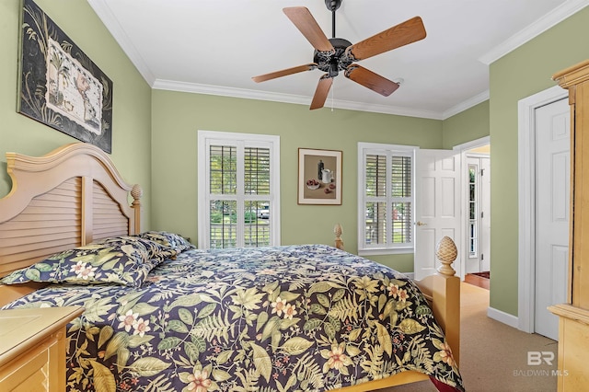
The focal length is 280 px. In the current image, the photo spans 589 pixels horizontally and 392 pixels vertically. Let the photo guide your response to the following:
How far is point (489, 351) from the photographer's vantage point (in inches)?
89.3

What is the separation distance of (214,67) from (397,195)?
10.3ft

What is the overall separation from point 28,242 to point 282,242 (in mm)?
2753

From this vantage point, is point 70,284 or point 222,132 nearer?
point 70,284

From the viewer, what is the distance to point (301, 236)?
12.9 feet

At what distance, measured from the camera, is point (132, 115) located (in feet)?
9.52

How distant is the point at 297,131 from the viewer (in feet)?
13.1

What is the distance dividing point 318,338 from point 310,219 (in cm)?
265

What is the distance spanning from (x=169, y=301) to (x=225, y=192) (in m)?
2.50

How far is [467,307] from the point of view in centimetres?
327

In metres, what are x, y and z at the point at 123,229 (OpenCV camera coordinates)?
(-1.53, 0.30, 2.55)

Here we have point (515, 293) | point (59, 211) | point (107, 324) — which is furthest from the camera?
point (515, 293)

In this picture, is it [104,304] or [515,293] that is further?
[515,293]

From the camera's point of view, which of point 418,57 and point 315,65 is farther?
point 418,57

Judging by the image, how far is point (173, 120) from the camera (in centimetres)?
355

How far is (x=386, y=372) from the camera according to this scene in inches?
55.1

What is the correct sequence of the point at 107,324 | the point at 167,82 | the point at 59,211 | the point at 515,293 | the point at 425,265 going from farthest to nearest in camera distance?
the point at 425,265 → the point at 167,82 → the point at 515,293 → the point at 59,211 → the point at 107,324

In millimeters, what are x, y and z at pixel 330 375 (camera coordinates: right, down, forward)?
(173, 858, 1353)

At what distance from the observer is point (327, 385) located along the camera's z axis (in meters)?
1.35

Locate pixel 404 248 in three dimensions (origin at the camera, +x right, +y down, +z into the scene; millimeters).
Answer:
(1702, 819, 4391)

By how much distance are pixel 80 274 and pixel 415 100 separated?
167 inches

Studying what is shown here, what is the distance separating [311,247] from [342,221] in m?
1.60

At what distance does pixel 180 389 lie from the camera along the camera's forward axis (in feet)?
3.99
